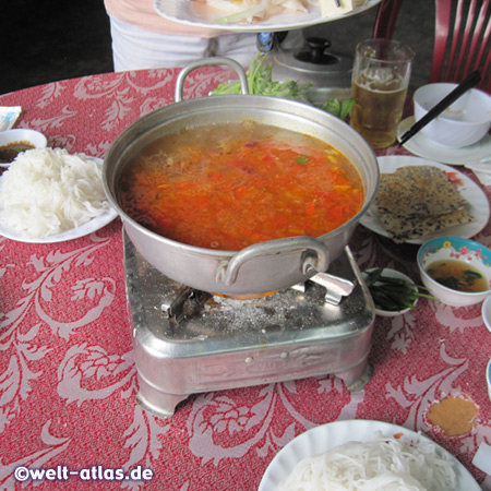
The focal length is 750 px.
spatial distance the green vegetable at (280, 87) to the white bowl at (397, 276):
321 mm
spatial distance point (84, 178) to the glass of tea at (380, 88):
419 mm
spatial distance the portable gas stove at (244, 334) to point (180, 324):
64 mm
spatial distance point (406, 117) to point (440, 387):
478 mm
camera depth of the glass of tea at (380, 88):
1036 mm
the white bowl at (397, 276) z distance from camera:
876 mm
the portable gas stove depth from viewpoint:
735 mm
